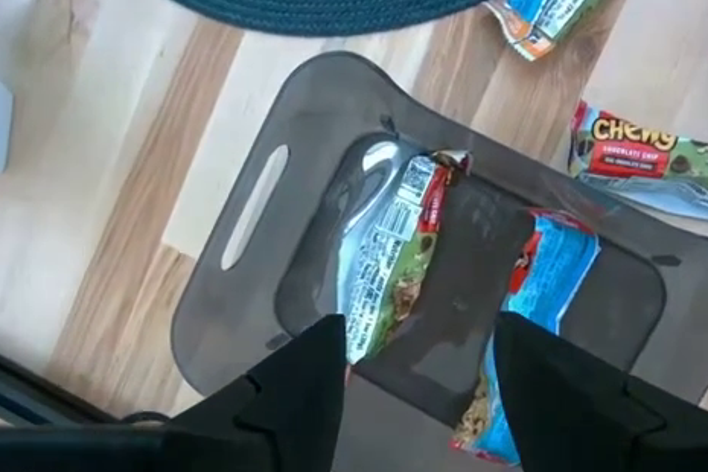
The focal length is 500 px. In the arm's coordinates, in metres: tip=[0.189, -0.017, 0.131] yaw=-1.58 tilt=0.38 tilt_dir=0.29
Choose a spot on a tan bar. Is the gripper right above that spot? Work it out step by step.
Tan bar: pixel (398, 255)
Spot straight below the gripper: (431, 292)
Gap right in the image ≈ -0.014 m
Gap up in the image ≈ 0.019 m
Image right, in the arm's axes = (cos(yaw), sin(yaw)) = (cos(-1.58), sin(-1.58)) = (-0.009, -1.000)
Image up, in the arm's axes = (-sin(yaw), cos(yaw)) = (1.000, -0.009)
Move = gap right * image right + gap up * image up = -0.014 * (-0.009, -1.000) + 0.019 * (1.000, -0.009) = (0.019, 0.014) m
Target = tip + move = (0.189, -0.017) + (0.019, 0.014) = (0.208, -0.003) m
Distance to move = sqrt(0.019^2 + 0.014^2) = 0.024 m
Lined up (within 0.02 m)? 0.024 >= 0.02, so no
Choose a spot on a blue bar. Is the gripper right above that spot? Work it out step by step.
Blue bar: pixel (550, 270)
Spot straight below the gripper: (431, 292)
Gap right in the image ≈ 0.052 m
Gap up in the image ≈ 0.011 m
Image right, in the arm's axes = (cos(yaw), sin(yaw)) = (cos(-1.58), sin(-1.58)) = (-0.009, -1.000)
Image up, in the arm's axes = (-sin(yaw), cos(yaw)) = (1.000, -0.009)
Move = gap right * image right + gap up * image up = 0.052 * (-0.009, -1.000) + 0.011 * (1.000, -0.009) = (0.011, -0.052) m
Target = tip + move = (0.189, -0.017) + (0.011, -0.052) = (0.200, -0.069) m
Distance to move = sqrt(0.011^2 + (-0.052)^2) = 0.053 m
Lined up (within 0.02 m)? 0.053 >= 0.02, so no
